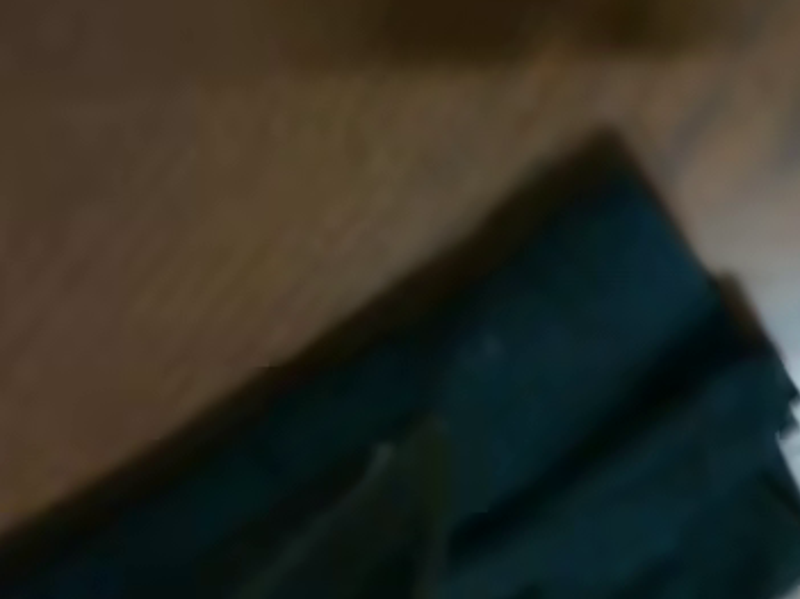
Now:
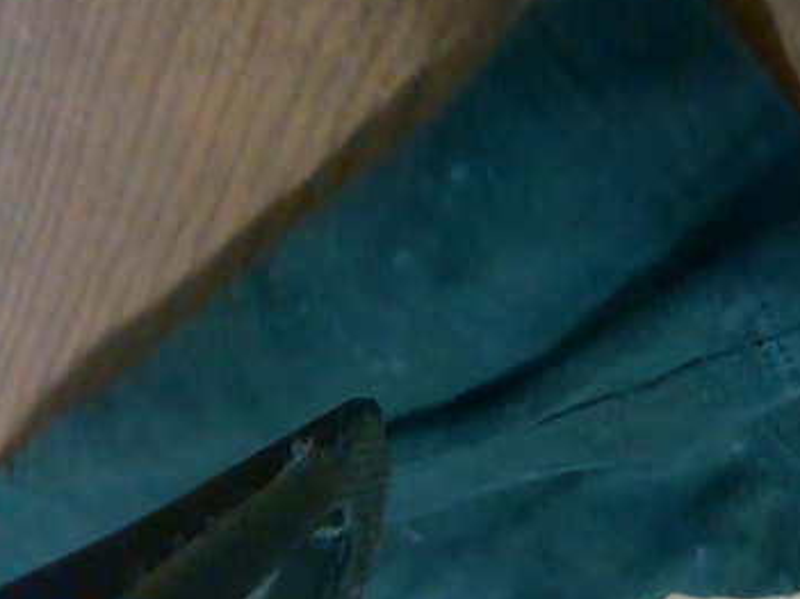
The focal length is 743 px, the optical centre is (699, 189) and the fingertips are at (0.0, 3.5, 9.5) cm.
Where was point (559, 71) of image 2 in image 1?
[564, 262]
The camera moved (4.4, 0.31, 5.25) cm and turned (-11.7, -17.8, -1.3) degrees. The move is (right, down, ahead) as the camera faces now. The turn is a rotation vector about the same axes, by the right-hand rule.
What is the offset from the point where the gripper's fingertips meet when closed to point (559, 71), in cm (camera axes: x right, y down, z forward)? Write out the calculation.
Same point in image 1: (564, 262)
Lens distortion: small
With the camera's turn undone = (564, 262) rotated by (11.7, 17.8, 1.3) degrees = (798, 108)
Disparity in x = 798 - 559 = 239 px
Pixels from centre = 798 - 699 = 99 px
Depth = (focal length · move right - pixels from centre · move ahead) / disparity = (743 · 4.4 - 99 · 5.25) / 239 = (3269.2 - 519.75) / 239 = 2749.45 / 239 = 11.5 cm
Right of the camera = (x - centre x) · depth / focal length = (559 - 699) · 11.5 / 743 = -2.2 cm
Down from the camera = (y - centre y) · depth / focal length = (71 - 189) · 11.5 / 743 = -1.8 cm
From the fingertips = (right, down, depth) - fingertips = (-2.2, -1.8, 11.5) - (0.0, 3.5, 9.5) = (-2.2, -5.3, 2.0) cm
Between the fingers? no
